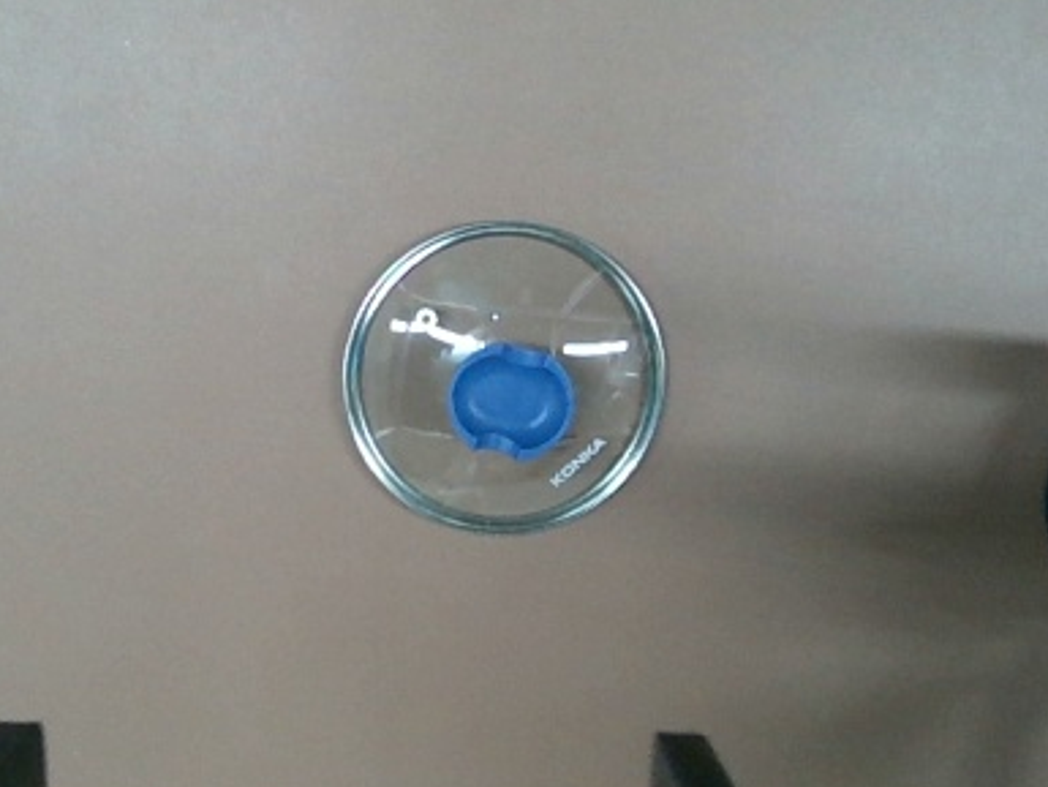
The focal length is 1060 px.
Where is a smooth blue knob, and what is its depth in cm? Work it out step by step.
Position in the image: (513, 404)
Endpoints: (450, 384), (571, 416)
Size in the image = sqrt((571 - 450)^2 + (416 - 384)^2) = 125 px
Real size: about 6.2 cm
Distance = focal length * real size / size in the image = 1060 * 6.2 / 125 = 52.6 cm
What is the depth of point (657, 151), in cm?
55.1
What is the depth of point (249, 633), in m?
0.611
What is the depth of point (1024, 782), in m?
0.627
